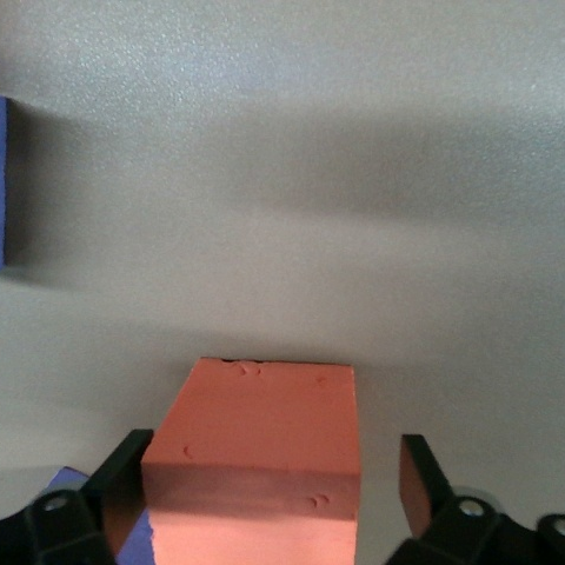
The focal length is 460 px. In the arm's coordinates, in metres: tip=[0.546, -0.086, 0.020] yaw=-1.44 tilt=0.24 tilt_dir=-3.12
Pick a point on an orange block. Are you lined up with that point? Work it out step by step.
Orange block: at (261, 453)
Spot straight below the gripper: (277, 459)
Gap right in the image: about -0.002 m
Gap up in the image: about 0.023 m
Image right, in the arm's axes = (cos(yaw), sin(yaw)) = (cos(-1.44), sin(-1.44)) = (0.130, -0.991)
Image up, in the arm's axes = (-sin(yaw), cos(yaw)) = (0.991, 0.130)
Move = gap right * image right + gap up * image up = -0.002 * (0.130, -0.991) + 0.023 * (0.991, 0.130) = (0.023, 0.005) m
Target = tip + move = (0.546, -0.086) + (0.023, 0.005) = (0.569, -0.081) m
Distance to move = sqrt(0.023^2 + 0.005^2) = 0.024 m
Lined up (within 0.02 m)? 0.024 >= 0.02, so no
